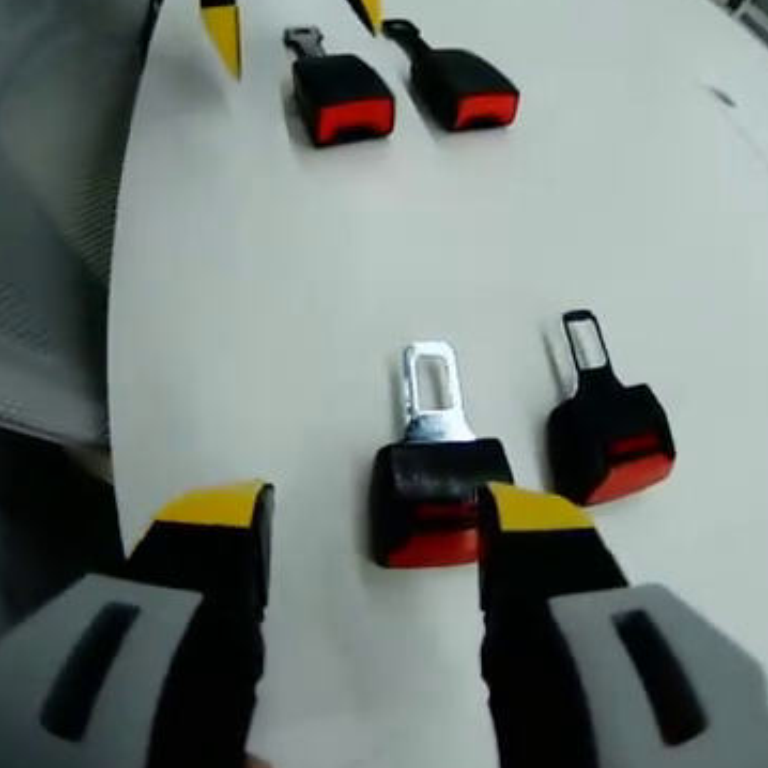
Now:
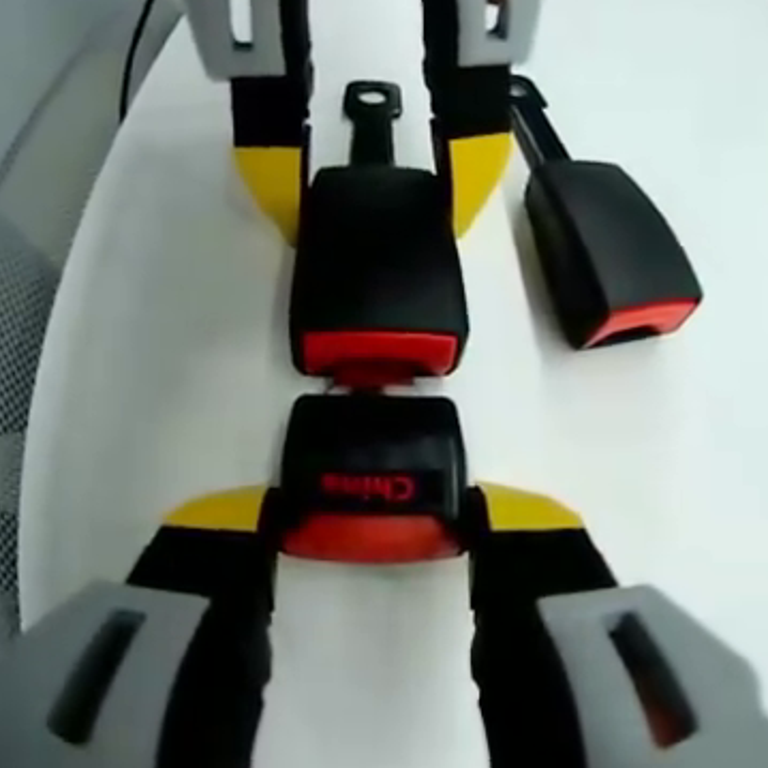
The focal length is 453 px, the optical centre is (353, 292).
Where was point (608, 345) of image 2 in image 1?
[473, 129]
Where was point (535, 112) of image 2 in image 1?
[413, 36]
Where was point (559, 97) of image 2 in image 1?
[428, 29]
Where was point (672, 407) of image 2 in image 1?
[523, 158]
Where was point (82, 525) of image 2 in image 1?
[171, 259]
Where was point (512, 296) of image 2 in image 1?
[410, 115]
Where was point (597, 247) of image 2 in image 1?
[450, 75]
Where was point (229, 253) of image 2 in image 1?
[244, 115]
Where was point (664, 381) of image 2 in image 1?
[514, 147]
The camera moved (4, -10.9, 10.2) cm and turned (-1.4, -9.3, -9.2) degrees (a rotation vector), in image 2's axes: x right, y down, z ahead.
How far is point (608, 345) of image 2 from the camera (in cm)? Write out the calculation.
Same point in image 1: (473, 129)
Lens distortion: too large to triangulate
Depth by eye ≈ 14.3 cm
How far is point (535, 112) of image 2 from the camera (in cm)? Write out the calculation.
Same point in image 1: (413, 36)
Lens distortion: too large to triangulate
Depth by eye ≈ 19.6 cm
